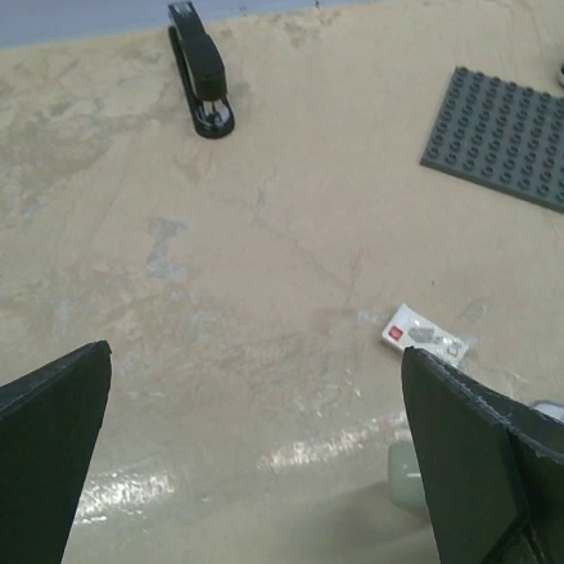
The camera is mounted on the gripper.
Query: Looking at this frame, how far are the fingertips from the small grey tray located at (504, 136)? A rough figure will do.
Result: 39 cm
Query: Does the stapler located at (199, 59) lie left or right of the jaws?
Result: Left
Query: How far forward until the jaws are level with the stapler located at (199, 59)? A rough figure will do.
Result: 32 cm
